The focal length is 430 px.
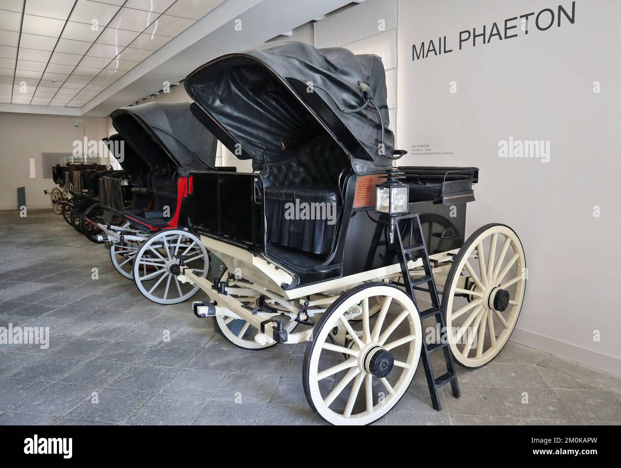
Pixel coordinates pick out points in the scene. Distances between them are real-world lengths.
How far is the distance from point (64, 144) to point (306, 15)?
44.9 ft

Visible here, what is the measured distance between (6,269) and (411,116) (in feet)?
18.9

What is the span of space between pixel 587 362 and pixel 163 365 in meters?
3.00

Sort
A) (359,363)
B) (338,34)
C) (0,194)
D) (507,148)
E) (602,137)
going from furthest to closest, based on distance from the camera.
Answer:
(0,194)
(338,34)
(507,148)
(602,137)
(359,363)

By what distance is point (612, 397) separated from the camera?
2.64 metres

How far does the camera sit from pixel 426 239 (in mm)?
2844

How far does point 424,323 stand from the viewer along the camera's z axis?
3.67 meters

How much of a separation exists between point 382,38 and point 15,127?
48.5ft

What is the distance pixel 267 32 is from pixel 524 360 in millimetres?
4853

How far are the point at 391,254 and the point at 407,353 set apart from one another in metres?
0.95

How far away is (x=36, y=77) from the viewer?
9.79 m

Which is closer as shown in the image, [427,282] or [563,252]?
[427,282]

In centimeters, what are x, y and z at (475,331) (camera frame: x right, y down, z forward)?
(109, 64, 286)

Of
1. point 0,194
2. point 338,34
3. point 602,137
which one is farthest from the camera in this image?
point 0,194

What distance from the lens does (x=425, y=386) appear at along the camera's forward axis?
8.98 ft

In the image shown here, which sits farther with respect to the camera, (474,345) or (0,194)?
(0,194)

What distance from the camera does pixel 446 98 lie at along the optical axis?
3885 mm

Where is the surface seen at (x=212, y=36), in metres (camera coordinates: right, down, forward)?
(-1.34, -2.69, 5.89)

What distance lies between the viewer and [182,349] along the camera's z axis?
3.33m

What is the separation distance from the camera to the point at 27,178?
585 inches

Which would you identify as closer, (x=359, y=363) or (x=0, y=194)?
(x=359, y=363)

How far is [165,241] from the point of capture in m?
4.27

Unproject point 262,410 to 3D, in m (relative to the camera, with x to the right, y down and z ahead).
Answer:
(-0.27, 1.01, 2.46)
